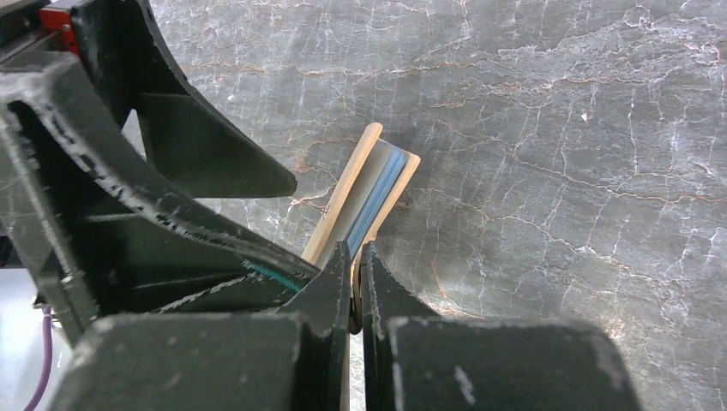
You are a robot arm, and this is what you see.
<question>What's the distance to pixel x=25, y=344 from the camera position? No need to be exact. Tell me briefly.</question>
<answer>Pixel x=25, y=344 sits about 44 cm away.</answer>
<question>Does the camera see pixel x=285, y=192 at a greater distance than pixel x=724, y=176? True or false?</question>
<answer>true</answer>
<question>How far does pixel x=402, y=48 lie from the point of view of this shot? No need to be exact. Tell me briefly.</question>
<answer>25 cm, roughly.</answer>
